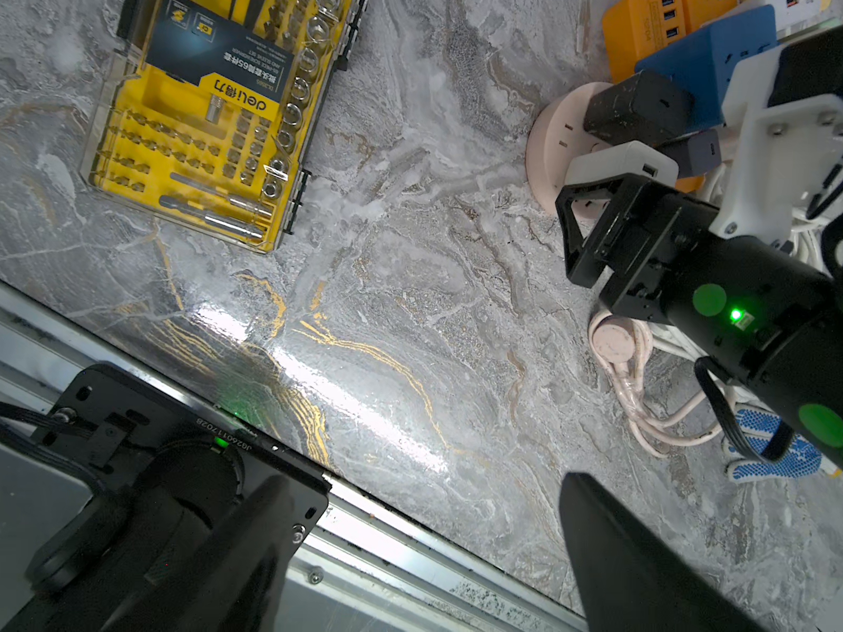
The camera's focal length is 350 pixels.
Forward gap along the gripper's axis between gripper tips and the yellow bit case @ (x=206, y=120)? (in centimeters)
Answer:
~17.6 cm
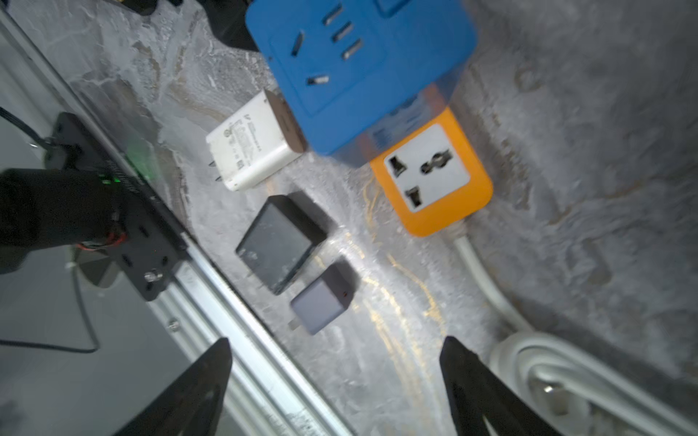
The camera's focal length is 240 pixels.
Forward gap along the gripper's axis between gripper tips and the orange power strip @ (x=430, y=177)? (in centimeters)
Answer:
~6.3 cm
